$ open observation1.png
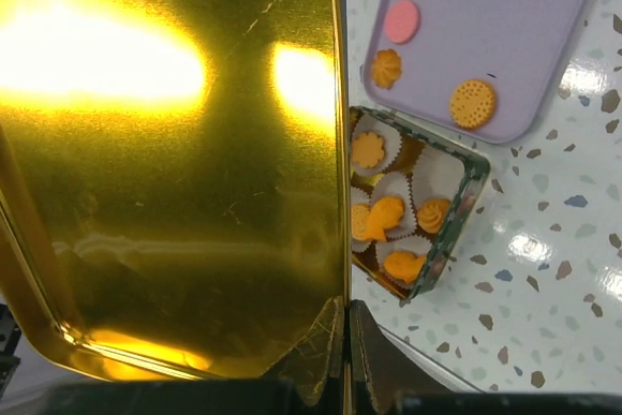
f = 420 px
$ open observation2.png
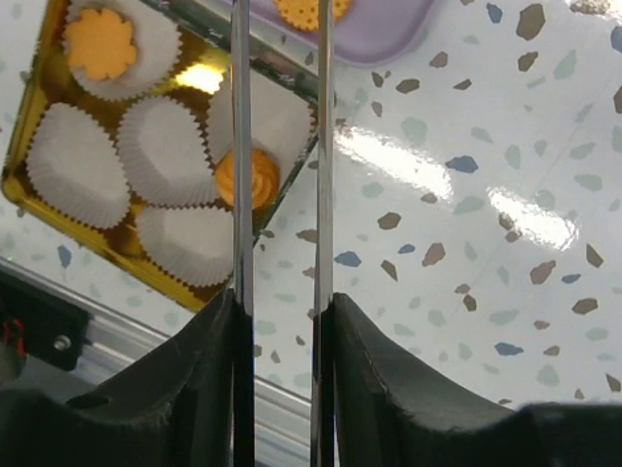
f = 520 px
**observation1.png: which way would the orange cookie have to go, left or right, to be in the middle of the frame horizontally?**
Left.

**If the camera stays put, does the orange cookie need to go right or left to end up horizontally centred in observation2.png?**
Right.

